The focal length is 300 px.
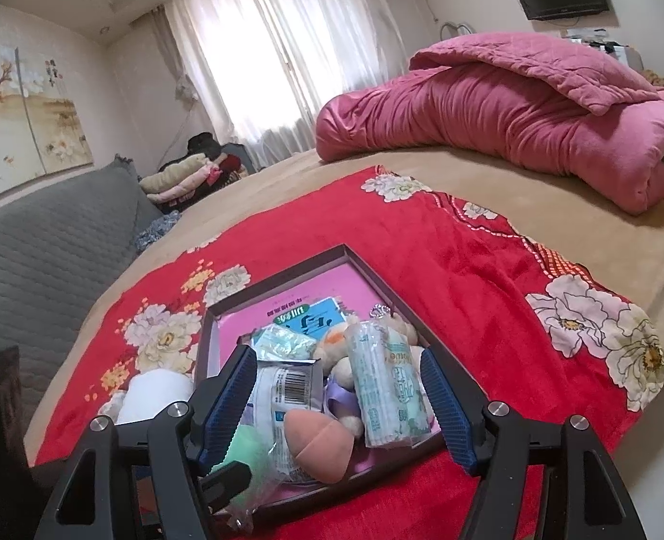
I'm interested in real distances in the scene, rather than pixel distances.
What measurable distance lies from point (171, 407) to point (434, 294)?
0.901 feet

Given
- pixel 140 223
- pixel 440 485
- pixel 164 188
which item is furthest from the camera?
pixel 164 188

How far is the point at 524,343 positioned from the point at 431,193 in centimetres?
38.2

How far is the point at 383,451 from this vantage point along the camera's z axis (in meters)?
0.179

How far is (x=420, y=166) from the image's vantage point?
28.75 inches

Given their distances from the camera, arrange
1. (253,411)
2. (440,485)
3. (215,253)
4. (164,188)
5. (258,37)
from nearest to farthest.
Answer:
(440,485)
(253,411)
(215,253)
(164,188)
(258,37)

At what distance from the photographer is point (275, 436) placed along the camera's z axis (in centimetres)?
17.4

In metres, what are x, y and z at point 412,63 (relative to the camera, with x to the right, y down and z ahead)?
(0.244, -0.638, 0.723)

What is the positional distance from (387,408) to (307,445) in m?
0.054

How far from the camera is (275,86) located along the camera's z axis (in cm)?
240.5

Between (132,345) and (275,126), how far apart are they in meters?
2.621

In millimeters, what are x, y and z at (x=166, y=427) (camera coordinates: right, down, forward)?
(-47, 44, 65)

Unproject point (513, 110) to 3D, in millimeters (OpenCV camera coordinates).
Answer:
(351, -312, 435)

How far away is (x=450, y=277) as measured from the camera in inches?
12.48

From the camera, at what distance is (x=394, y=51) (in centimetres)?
250.2

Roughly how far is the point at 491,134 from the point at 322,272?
0.489 metres

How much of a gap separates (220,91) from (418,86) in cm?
224.2

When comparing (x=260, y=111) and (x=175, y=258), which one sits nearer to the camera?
(x=175, y=258)

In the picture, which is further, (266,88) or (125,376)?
(266,88)

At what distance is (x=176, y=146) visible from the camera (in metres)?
2.451

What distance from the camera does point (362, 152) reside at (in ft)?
3.580

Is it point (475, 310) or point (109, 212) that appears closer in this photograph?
point (475, 310)

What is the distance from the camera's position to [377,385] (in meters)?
0.156
